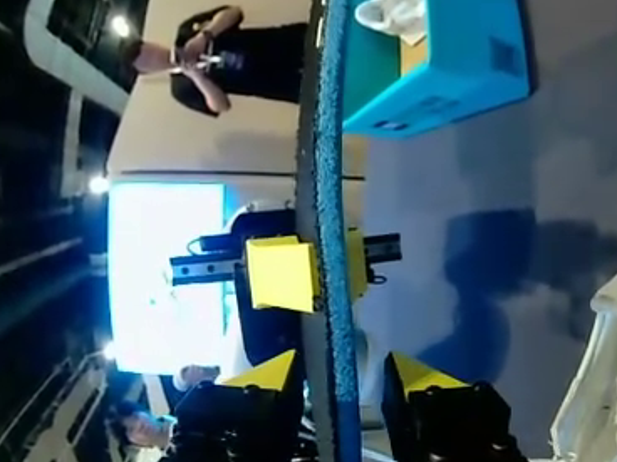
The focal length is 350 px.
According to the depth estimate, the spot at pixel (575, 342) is 0.3 m from the camera.
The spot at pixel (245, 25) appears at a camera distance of 1.9 m.
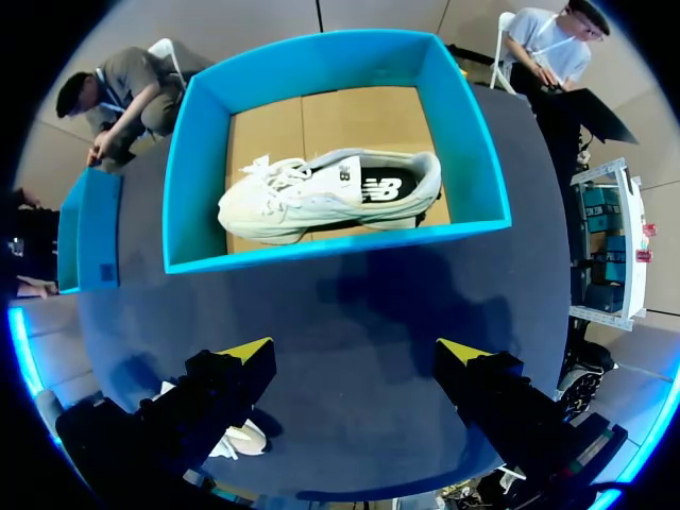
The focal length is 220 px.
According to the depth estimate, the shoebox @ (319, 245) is 0.2 m from the camera.
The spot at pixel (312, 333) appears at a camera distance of 0.3 m.
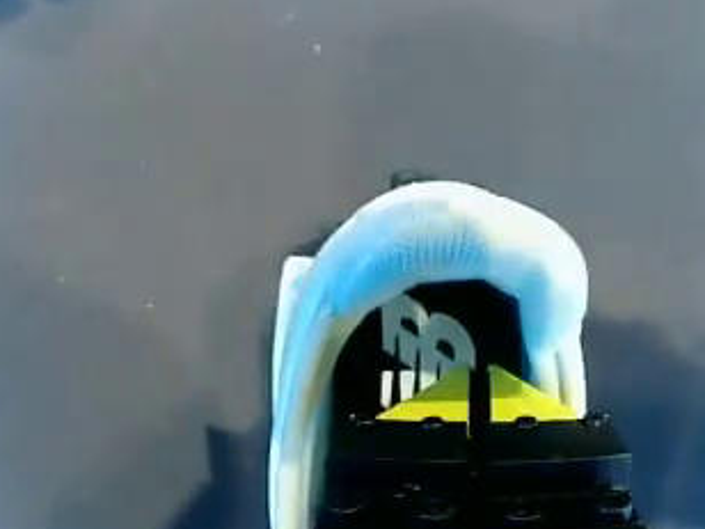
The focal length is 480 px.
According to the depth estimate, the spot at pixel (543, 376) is 0.1 m from the camera.
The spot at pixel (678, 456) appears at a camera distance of 0.2 m.
